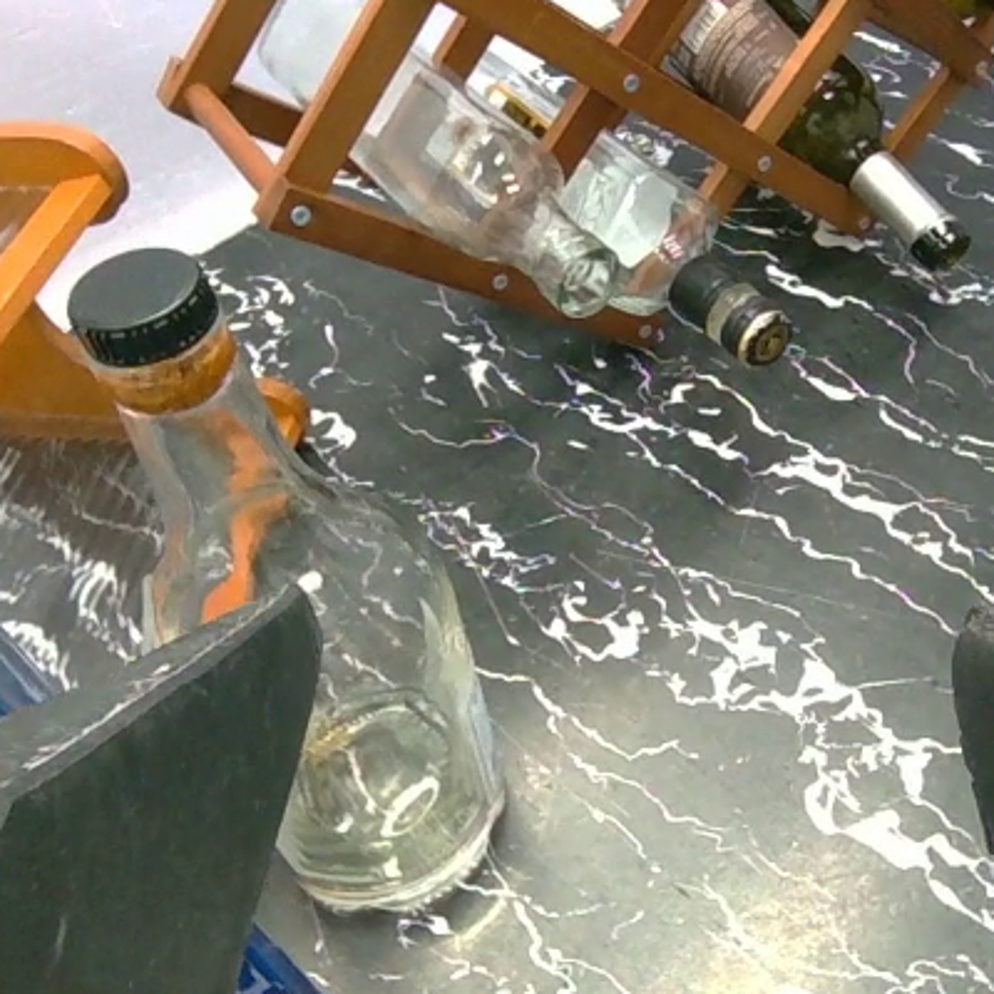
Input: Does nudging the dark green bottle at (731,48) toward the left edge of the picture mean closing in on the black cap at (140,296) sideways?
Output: Yes.
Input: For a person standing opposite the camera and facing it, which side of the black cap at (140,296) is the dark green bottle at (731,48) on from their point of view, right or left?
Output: Left.
